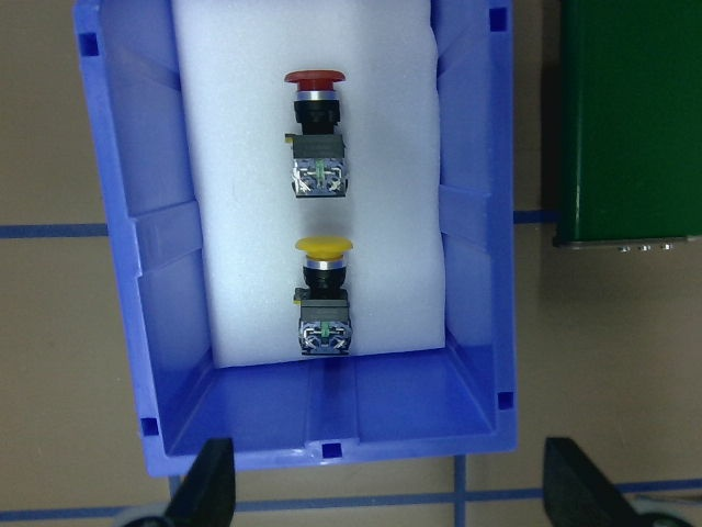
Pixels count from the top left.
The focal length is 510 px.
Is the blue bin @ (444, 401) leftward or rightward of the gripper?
right
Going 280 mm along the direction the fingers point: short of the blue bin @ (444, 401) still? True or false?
false
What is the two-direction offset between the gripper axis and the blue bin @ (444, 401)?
right: 42 mm, down: 42 mm
